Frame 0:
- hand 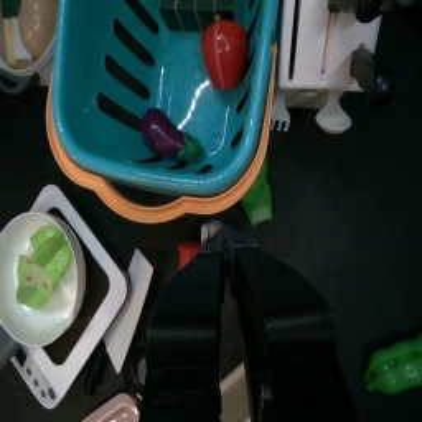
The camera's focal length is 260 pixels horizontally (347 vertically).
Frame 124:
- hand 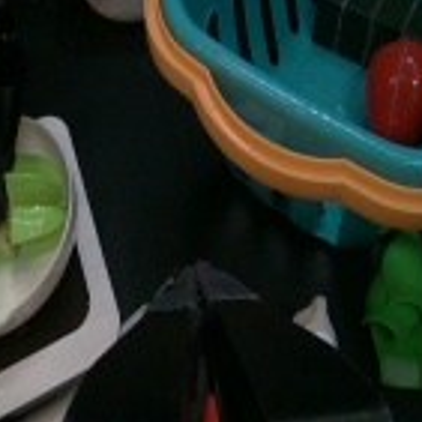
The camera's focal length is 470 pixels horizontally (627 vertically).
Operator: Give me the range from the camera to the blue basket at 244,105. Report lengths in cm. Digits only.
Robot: 25.3
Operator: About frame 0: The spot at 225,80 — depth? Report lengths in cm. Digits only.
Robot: 29.9
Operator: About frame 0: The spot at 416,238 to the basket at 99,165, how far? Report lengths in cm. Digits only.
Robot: 33.9
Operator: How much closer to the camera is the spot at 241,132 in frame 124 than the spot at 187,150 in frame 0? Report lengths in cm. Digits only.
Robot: 7.2
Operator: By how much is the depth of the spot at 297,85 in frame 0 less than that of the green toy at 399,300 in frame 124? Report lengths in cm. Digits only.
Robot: 7.6
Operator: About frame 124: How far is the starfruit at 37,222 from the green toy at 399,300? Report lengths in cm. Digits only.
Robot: 23.0
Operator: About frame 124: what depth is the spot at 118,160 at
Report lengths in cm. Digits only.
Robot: 38.9
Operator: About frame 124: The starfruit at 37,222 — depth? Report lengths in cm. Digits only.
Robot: 29.7
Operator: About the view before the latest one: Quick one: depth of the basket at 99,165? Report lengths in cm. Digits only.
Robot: 24.1
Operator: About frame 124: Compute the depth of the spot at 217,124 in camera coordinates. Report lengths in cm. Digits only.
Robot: 24.4
